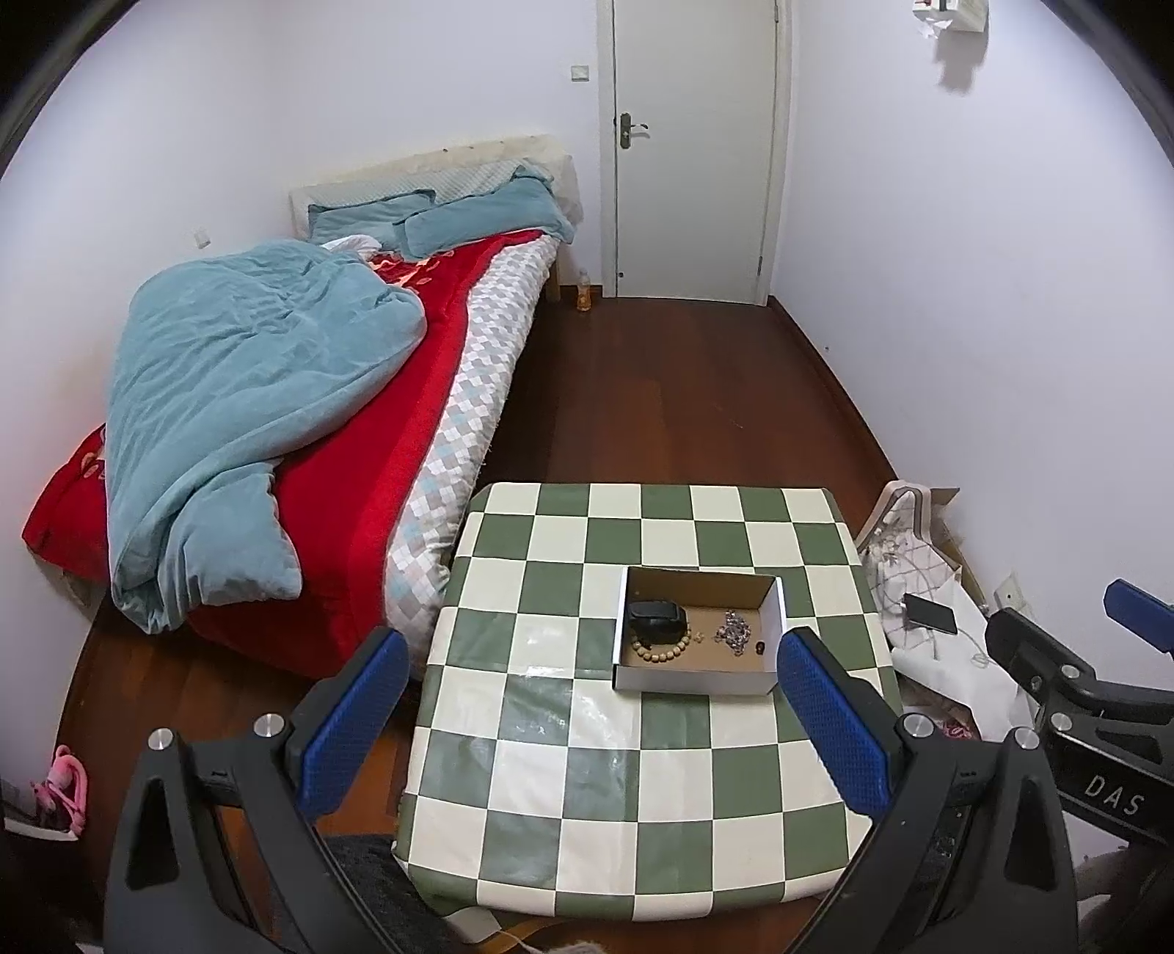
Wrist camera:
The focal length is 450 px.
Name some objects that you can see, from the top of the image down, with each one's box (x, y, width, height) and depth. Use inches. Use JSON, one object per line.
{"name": "bed", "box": [24, 136, 558, 542], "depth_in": 22.5}
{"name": "blue pillow", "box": [401, 176, 174, 85], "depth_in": 65.0}
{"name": "blue pillow", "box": [308, 191, 126, 60], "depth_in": 67.3}
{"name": "red blanket", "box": [190, 231, 350, 447], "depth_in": 22.9}
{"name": "plastic bottle", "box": [576, 270, 16, 43], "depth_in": 84.5}
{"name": "white cardboard box", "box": [613, 567, 174, 129], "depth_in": 18.4}
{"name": "black smartphone", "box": [903, 594, 55, 41], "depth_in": 28.6}
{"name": "silver chain", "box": [714, 611, 37, 46], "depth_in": 19.3}

